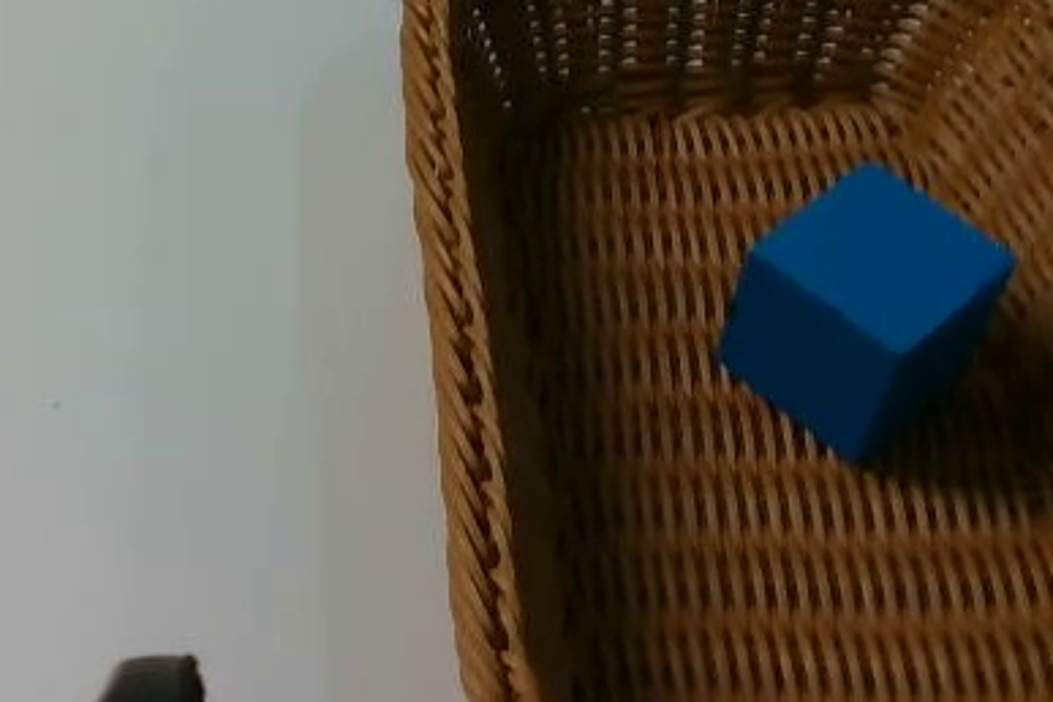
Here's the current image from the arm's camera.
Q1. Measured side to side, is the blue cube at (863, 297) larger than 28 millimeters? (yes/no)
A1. Yes

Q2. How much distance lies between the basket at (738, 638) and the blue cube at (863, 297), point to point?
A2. My estimate is 0.093 meters.

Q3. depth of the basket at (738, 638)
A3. Its depth is about 0.430 meters.

